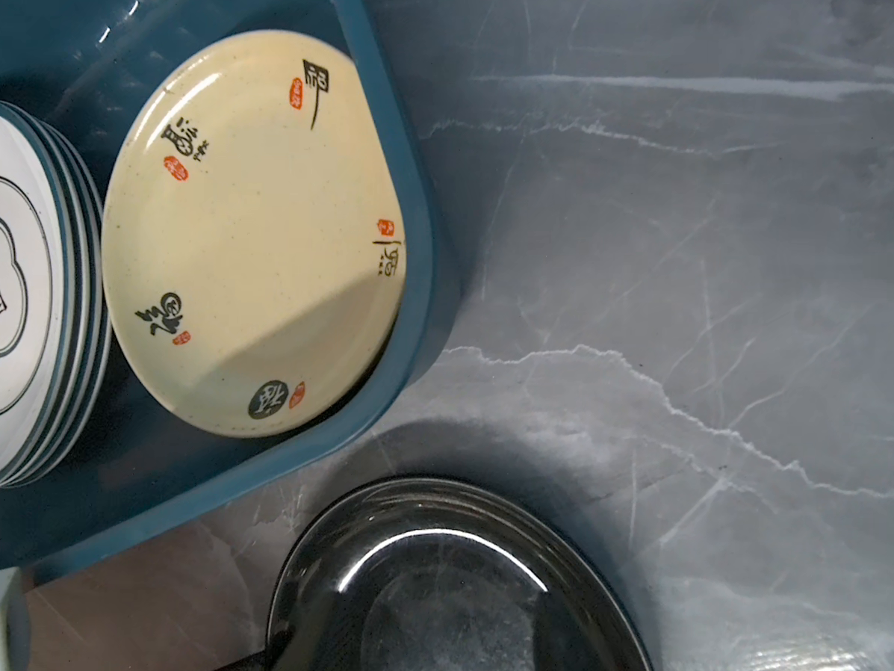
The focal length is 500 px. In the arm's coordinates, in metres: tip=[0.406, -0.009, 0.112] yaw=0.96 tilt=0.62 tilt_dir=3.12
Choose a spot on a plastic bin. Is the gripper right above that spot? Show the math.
Plastic bin: at (45, 3)
Spot straight below the gripper: (535, 486)
Gap right in the image ≈ -0.225 m
Gap up in the image ≈ 0.204 m
Image right, in the arm's axes = (cos(yaw), sin(yaw)) = (cos(0.96), sin(0.96)) = (0.574, 0.819)
Image up, in the arm's axes = (-sin(yaw), cos(yaw)) = (-0.819, 0.574)
Move = gap right × image right + gap up × image up = -0.225 × (0.574, 0.819) + 0.204 × (-0.819, 0.574) = (-0.296, -0.067) m
New position = tip + move = (0.406, -0.009) + (-0.296, -0.067) = (0.110, -0.076) m
Distance to move = √((-0.296)² + (-0.067)²) = 0.303 m
Lined up (within 0.02 m)? 0.303 ≥ 0.02, so no
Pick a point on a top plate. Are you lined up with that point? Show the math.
Top plate: at (255, 246)
Spot straight below the gripper: (535, 486)
Gap right in the image ≈ -0.116 m
Gap up in the image ≈ 0.089 m
Image right, in the arm's axes = (cos(yaw), sin(yaw)) = (cos(0.96), sin(0.96)) = (0.574, 0.819)
Image up, in the arm's axes = (-sin(yaw), cos(yaw)) = (-0.819, 0.574)
Move = gap right × image right + gap up × image up = -0.116 × (0.574, 0.819) + 0.089 × (-0.819, 0.574) = (-0.139, -0.044) m
New position = tip + move = (0.406, -0.009) + (-0.139, -0.044) = (0.267, -0.053) m
Distance to move = √((-0.139)² + (-0.044)²) = 0.146 m
Lined up (within 0.02 m)? 0.146 ≥ 0.02, so no
